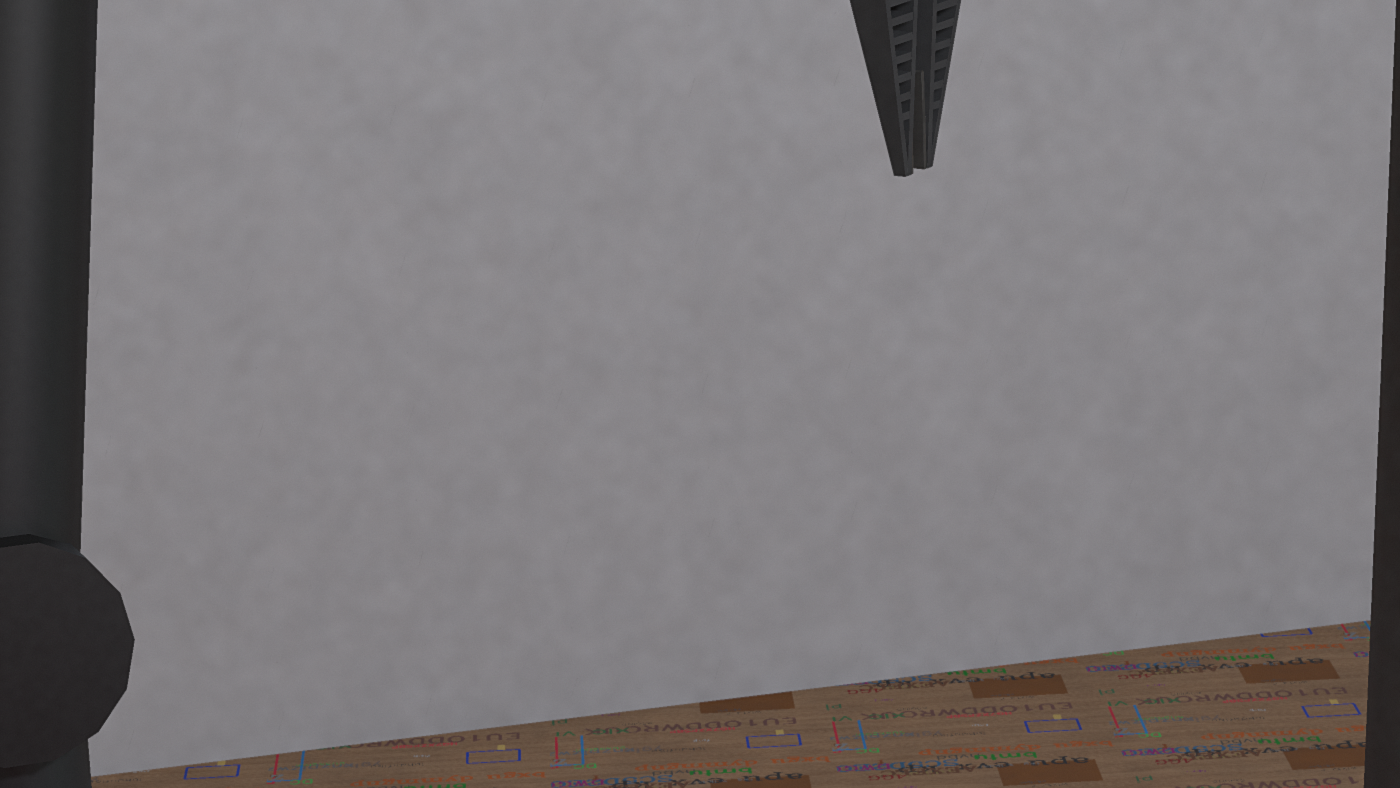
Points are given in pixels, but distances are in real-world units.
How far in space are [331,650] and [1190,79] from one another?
1.03 m

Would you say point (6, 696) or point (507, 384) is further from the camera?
point (507, 384)

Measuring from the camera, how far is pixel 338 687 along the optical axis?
4.46 m

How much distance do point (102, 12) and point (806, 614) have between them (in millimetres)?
937

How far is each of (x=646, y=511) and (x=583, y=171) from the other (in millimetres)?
350

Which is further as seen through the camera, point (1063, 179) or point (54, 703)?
point (1063, 179)

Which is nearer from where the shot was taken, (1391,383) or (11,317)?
(1391,383)

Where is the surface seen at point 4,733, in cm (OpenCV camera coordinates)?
(-23.7, 11.6, 155.0)

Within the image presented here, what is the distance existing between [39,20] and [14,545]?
0.583ft

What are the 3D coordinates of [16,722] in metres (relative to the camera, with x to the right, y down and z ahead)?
(-0.233, 0.112, 1.550)

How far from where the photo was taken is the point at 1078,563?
4.63m

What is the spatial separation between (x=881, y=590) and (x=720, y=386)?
0.912ft

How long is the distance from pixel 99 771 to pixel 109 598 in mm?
2900

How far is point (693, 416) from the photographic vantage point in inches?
176.80

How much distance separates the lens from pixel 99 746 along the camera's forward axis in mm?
4408

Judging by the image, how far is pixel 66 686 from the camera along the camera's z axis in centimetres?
155.5

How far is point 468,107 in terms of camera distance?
436.3 centimetres

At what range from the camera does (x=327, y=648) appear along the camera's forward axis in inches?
175.04

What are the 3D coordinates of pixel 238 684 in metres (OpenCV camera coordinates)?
(-0.450, 0.283, 4.431)

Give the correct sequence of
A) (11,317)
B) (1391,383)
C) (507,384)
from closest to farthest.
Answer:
(1391,383)
(11,317)
(507,384)

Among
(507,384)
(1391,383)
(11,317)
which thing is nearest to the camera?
(1391,383)

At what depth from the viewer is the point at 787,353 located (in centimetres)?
450.2

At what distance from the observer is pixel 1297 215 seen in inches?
181.49
